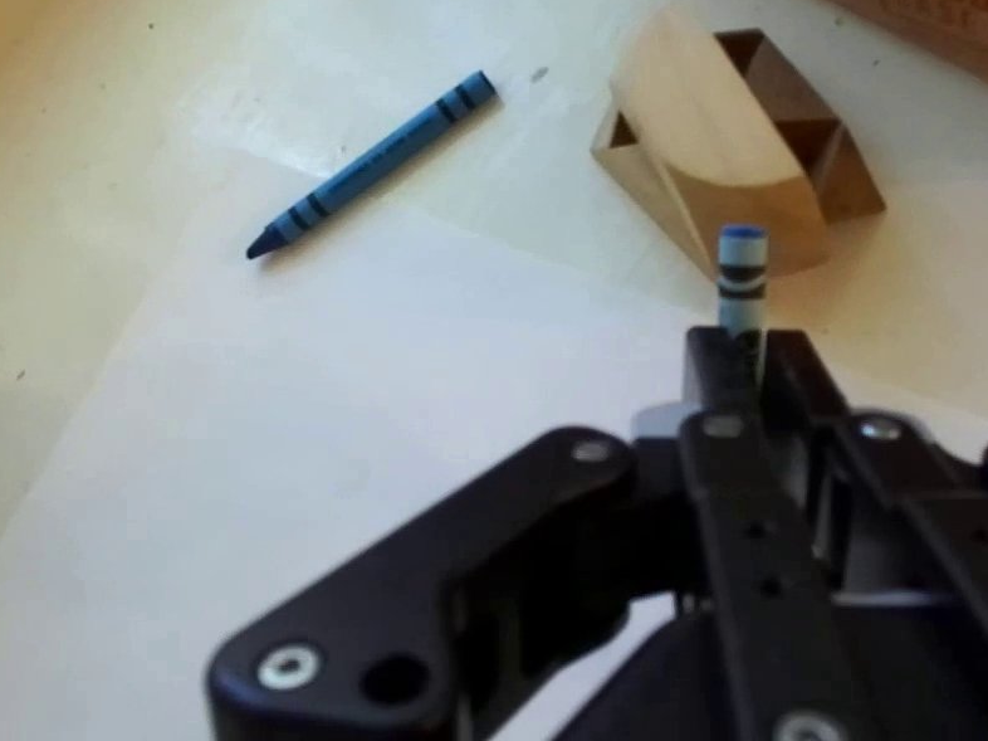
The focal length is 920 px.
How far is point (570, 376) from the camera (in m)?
0.228
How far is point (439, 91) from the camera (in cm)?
27.2
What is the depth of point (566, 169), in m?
0.249
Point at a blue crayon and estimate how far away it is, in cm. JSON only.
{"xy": [472, 94], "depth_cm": 26.0}
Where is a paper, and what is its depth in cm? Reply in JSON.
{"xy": [326, 380], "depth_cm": 24.8}
